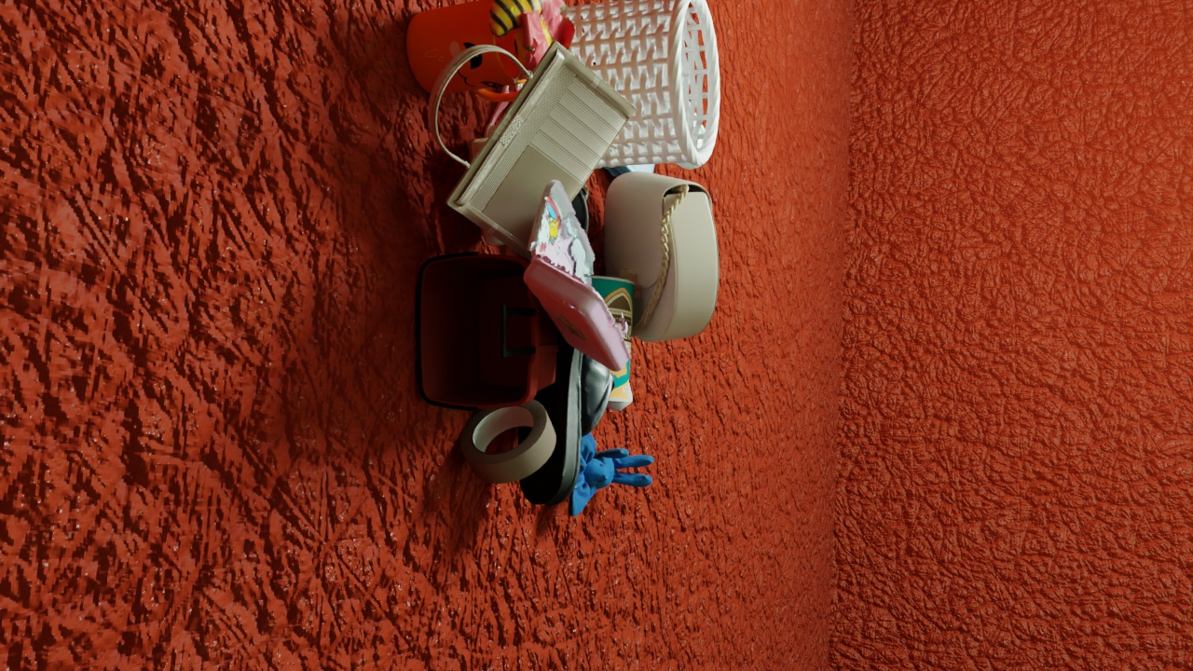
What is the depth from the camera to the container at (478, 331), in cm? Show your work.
Opposite edges: (482, 253), (482, 409)
Real size parallel to the image plane ≈ 14.6 cm
Size in the image = 409 - 253 = 156 px
Focal length ≈ 860 px
Depth = focal length × real size / size in the image = 860 × 14.6 / 156 = 80.5 cm
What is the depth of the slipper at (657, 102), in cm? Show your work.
Opposite edges: (682, 30), (681, 166)
Real size parallel to the image plane ≈ 18.8 cm
Size in the image = √((682 - 681)² + (166 - 30)²) = 136 px
Depth = focal length × real size / size in the image = 860 × 18.8 / 136 = 118.9 cm
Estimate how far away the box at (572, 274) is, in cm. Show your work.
Opposite edges: (545, 188), (621, 369)
Real size parallel to the image plane ≈ 18.6 cm
Size in the image = √((621 - 545)² + (369 - 188)²) = 196 px
Depth = focal length × real size / size in the image = 860 × 18.6 / 196 = 81.6 cm
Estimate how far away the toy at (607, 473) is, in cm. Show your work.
Opposite edges: (575, 481), (652, 481)
Real size parallel to the image plane ≈ 9.9 cm
Size in the image = 652 - 575 = 77 px
Depth = focal length × real size / size in the image = 860 × 9.9 / 77 = 110.6 cm
